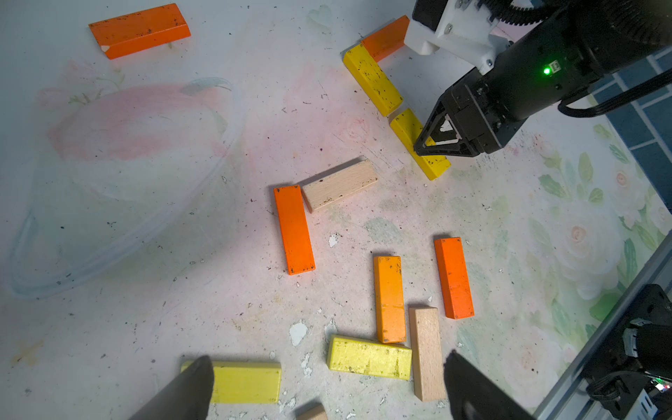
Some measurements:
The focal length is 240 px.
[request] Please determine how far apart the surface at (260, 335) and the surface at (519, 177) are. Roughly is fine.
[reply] The real-world distance between the surface at (260, 335) and the surface at (519, 177) is approximately 398 mm.
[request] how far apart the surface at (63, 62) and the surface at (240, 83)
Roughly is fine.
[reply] The distance from the surface at (63, 62) to the surface at (240, 83) is 171 mm.
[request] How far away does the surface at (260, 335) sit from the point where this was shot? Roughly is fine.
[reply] The camera sees the surface at (260, 335) at a depth of 239 mm.
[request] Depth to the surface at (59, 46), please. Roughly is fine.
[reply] Seen from the camera, the surface at (59, 46) lies at a depth of 242 mm.
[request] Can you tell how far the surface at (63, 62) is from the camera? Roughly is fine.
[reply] The z-distance from the camera to the surface at (63, 62) is 241 mm.
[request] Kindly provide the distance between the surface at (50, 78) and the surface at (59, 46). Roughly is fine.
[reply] Measured point to point, the surface at (50, 78) and the surface at (59, 46) are 34 mm apart.
